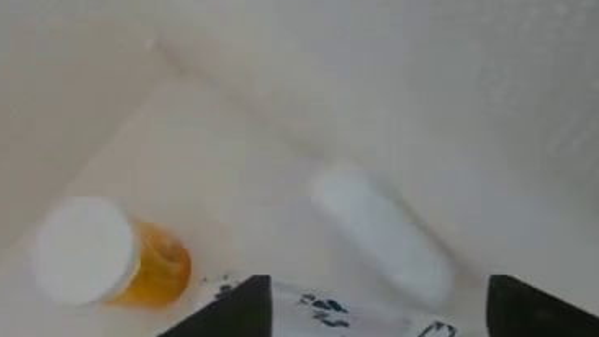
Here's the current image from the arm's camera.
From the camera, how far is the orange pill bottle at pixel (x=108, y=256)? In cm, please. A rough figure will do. It's about 22 cm away.
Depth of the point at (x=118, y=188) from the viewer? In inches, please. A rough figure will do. Its depth is about 12 in.
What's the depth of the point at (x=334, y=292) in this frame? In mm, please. That's 253 mm.
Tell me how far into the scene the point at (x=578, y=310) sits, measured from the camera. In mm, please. Its depth is about 83 mm.
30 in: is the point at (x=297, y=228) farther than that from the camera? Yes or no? no
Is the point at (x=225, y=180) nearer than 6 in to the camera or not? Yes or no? no
